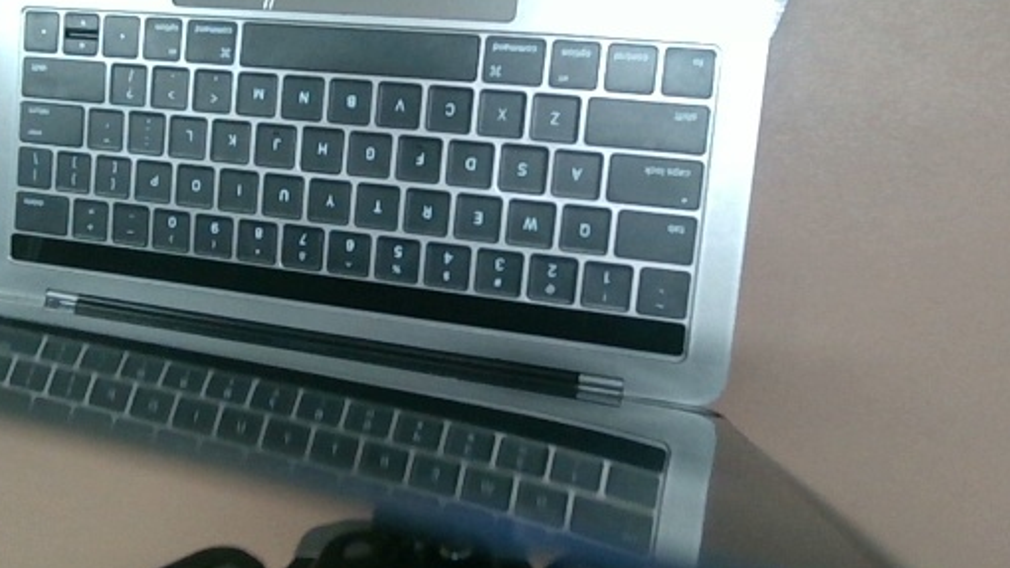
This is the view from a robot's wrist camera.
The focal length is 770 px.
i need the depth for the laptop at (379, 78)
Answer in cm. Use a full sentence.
The distance between the lens and the laptop at (379, 78) is 27.6 cm.
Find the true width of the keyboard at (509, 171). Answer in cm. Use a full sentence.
The span of the keyboard at (509, 171) from edge to edge is 10.1 cm.
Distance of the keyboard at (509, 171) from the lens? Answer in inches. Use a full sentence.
The keyboard at (509, 171) lies at roughly 10.5 in from the camera.
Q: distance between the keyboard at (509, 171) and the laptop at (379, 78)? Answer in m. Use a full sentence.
Measured point to point, the keyboard at (509, 171) and the laptop at (379, 78) are 0.058 m apart.
